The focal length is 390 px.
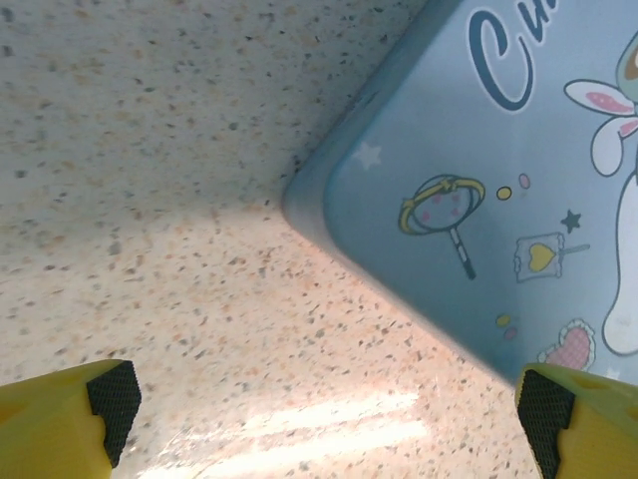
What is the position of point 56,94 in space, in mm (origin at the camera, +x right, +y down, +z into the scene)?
(-91, -50, 133)

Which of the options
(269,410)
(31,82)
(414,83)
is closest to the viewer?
(414,83)

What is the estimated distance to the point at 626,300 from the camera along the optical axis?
0.10 metres

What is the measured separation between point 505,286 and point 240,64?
120 millimetres

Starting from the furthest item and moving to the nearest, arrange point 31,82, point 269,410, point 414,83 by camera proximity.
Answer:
point 269,410, point 31,82, point 414,83

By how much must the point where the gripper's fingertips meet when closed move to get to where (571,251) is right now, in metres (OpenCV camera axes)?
(0.062, -0.031, 0.004)

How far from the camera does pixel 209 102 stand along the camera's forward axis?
0.475ft

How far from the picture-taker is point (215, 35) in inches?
5.65

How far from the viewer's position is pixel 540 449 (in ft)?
0.28

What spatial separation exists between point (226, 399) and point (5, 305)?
0.09 m

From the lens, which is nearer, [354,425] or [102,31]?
[102,31]

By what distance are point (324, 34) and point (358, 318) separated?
0.383ft

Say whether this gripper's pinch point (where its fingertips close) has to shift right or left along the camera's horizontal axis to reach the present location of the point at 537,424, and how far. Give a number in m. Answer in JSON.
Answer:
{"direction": "right", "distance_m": 0.047}

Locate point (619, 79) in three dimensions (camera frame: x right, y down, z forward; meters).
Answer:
(0.075, -0.040, 0.096)

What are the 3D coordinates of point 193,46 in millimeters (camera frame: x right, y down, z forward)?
(-46, -71, 142)

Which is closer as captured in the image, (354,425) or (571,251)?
(571,251)

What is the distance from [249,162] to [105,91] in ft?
0.18

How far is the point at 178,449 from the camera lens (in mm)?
152

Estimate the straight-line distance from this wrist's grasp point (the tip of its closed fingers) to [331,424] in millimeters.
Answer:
86

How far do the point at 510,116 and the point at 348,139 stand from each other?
0.04 metres

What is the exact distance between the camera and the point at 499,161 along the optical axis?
89mm

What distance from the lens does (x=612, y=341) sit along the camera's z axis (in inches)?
4.04

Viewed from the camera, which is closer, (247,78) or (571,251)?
(571,251)

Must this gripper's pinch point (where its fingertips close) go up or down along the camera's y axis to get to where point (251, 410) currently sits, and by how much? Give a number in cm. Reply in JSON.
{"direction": "down", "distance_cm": 3.6}

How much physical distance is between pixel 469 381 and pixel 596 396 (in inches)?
4.68

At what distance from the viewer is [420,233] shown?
0.09 metres

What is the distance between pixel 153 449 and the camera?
149 mm
